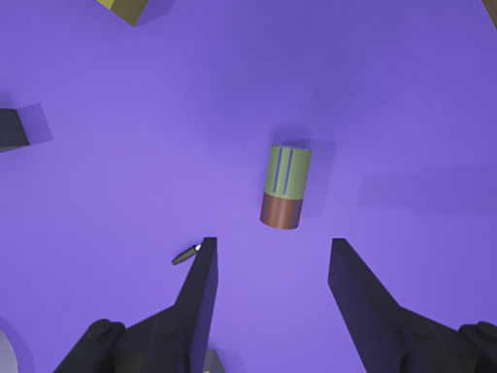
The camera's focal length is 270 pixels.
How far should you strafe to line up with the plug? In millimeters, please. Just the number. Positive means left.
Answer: +56
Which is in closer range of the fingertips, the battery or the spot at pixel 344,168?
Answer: battery
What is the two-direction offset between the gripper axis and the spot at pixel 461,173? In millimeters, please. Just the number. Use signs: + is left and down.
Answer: [-129, -16]
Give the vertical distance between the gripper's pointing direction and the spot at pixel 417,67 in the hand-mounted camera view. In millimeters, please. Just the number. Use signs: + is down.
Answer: -81
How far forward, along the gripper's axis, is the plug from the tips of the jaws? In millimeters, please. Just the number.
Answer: 78
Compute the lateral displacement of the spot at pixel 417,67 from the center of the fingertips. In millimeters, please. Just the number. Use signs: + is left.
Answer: -93
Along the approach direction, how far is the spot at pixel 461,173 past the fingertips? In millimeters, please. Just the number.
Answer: 77
